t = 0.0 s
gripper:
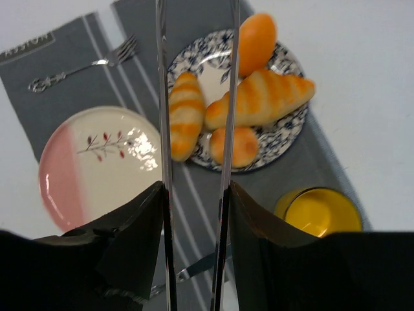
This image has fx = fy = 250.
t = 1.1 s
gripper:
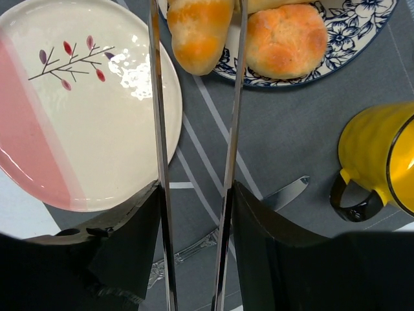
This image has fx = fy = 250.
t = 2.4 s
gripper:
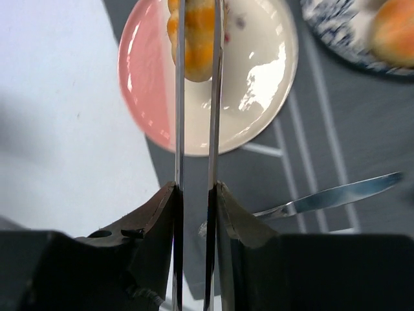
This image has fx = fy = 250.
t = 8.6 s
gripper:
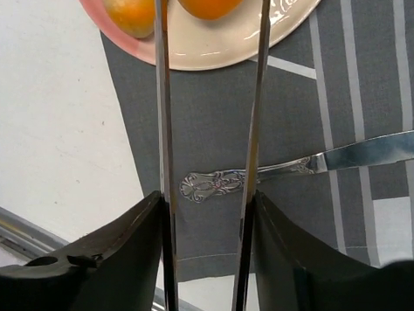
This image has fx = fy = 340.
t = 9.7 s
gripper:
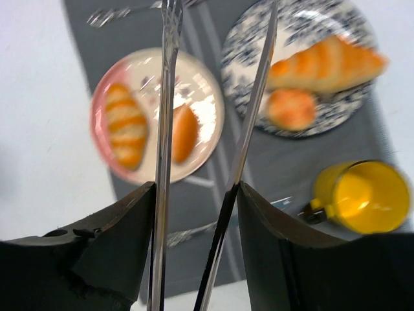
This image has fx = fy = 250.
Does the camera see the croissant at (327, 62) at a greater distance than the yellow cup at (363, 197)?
no
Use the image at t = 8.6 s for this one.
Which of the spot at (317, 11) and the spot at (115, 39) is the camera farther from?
the spot at (115, 39)
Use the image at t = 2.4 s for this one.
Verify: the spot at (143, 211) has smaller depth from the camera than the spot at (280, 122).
yes
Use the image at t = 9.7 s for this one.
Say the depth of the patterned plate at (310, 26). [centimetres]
37.7 cm from the camera.
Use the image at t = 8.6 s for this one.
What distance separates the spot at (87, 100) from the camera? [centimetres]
Close to 29.9 cm.
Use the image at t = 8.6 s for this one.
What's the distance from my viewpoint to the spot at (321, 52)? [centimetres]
Somewhere near 22.9 cm.
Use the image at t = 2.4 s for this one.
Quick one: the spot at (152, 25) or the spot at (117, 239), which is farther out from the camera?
The spot at (152, 25) is further.
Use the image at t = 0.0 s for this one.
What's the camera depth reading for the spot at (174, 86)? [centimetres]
36.0 cm.
